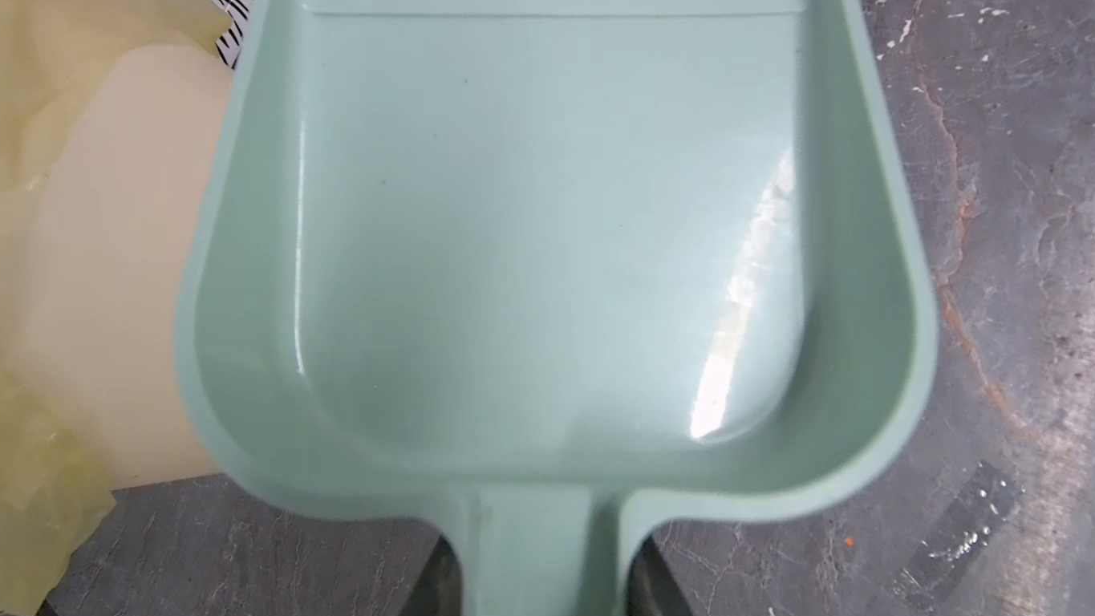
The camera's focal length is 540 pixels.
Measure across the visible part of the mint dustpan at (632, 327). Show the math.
Real span ≈ 13.5 cm
Edge pixels: (177, 334), (934, 324)
Apparent span = √((934 − 177)² + (334 − 324)²) = 757 px
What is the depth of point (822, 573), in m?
0.259
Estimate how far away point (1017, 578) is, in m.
0.234
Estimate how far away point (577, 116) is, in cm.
13.6
